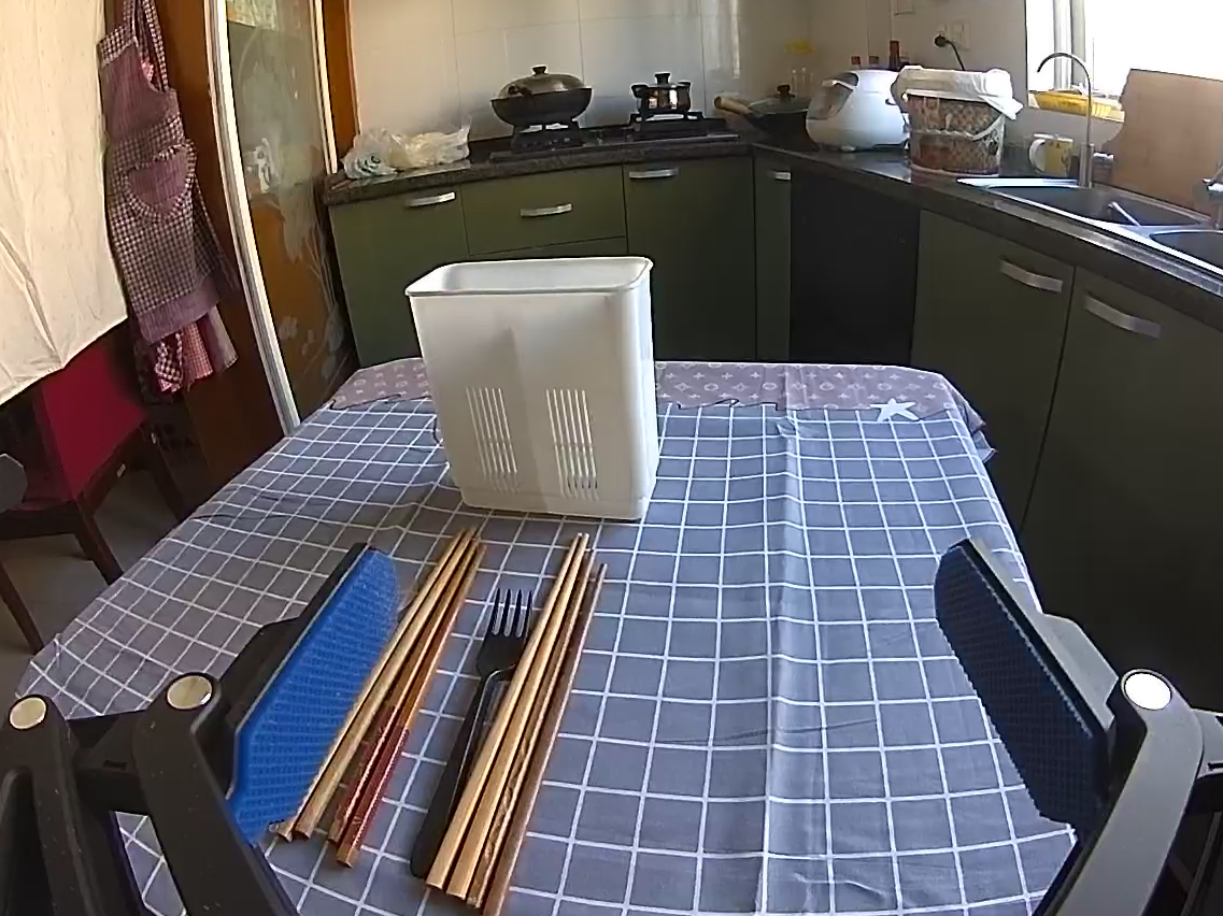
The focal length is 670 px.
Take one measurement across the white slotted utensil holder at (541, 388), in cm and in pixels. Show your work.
Physical size ≈ 16.6 cm
Edges: (528, 260), (537, 514)
Apparent size = √((537 - 528)² + (514 - 260)²) = 254 px
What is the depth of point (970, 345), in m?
1.028
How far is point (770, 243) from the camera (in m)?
1.904
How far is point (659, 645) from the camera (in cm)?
32.0
